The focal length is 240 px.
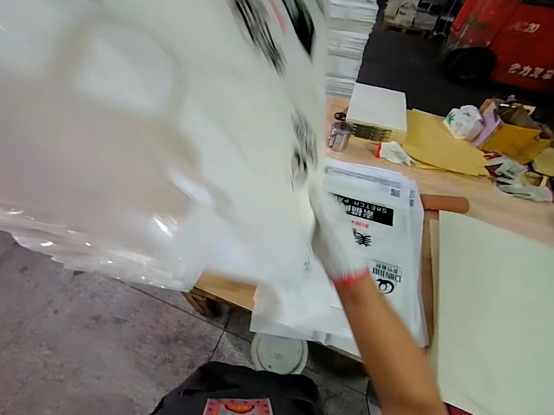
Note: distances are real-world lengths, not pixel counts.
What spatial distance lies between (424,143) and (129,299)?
1.826 m

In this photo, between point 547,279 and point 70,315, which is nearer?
point 547,279

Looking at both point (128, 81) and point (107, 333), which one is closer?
point (128, 81)

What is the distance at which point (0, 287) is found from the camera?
51.99 inches

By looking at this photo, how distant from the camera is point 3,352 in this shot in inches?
45.37

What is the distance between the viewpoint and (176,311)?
4.323ft

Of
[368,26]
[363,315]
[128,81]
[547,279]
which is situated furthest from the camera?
[368,26]

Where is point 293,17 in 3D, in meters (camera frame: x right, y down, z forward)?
(0.024, -0.276, 0.344)

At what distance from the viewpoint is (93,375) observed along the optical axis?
1128 millimetres

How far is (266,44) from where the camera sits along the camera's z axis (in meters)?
0.288

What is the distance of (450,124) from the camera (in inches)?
44.03

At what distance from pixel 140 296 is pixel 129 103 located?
1543mm

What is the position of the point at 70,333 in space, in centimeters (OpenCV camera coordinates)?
(-106.3, 65.3, 122.2)

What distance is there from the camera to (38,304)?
127.9cm

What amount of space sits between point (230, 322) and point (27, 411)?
0.904m

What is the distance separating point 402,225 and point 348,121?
0.533 metres

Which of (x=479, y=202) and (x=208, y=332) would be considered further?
(x=208, y=332)

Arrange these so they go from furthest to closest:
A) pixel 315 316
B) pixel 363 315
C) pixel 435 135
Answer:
pixel 435 135, pixel 315 316, pixel 363 315

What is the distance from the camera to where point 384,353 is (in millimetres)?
314

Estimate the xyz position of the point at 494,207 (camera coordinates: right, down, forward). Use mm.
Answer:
(928, -1, 1014)

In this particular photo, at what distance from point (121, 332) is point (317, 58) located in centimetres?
151.8

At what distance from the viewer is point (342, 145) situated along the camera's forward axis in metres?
1.011

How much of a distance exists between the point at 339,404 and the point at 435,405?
44.05 inches
